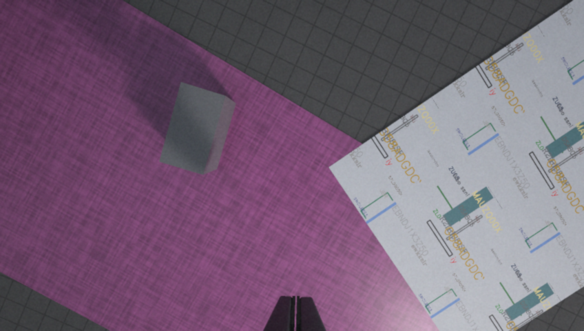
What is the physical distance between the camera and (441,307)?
269 mm

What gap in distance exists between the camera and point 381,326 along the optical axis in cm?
27.0

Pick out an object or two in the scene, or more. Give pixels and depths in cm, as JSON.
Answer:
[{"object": "block", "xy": [197, 129], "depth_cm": 21.1}]

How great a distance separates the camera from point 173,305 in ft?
0.87

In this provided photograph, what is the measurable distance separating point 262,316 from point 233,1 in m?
0.26

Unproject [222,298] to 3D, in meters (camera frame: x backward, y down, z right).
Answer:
(-0.265, 0.113, -0.059)

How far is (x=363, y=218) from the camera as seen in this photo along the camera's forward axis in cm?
26.1

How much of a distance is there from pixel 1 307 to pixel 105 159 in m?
0.16

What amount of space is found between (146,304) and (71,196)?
108mm

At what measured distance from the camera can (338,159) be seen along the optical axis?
0.844 ft

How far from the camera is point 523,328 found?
0.896 feet

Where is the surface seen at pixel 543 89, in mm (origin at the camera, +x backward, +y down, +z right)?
(-255, -62, 205)

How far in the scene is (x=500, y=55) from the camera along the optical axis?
0.827ft

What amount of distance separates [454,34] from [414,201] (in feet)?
0.45

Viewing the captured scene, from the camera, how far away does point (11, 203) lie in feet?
0.84
